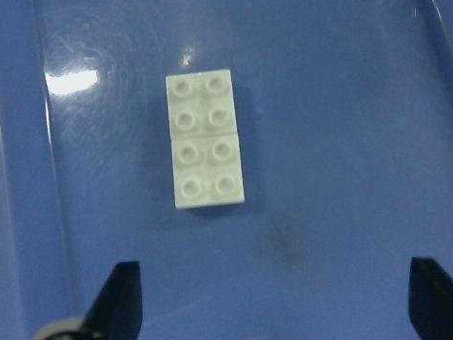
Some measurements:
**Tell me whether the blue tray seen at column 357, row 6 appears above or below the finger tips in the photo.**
The blue tray seen at column 357, row 6 appears above the finger tips in the photo.

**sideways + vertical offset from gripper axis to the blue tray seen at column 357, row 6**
The gripper should go 5.2 cm to the right and 10.6 cm up.

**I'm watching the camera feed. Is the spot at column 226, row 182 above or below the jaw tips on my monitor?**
In the picture, the spot at column 226, row 182 is above the jaw tips.

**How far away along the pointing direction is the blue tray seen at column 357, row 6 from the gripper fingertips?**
Still 9.6 cm.

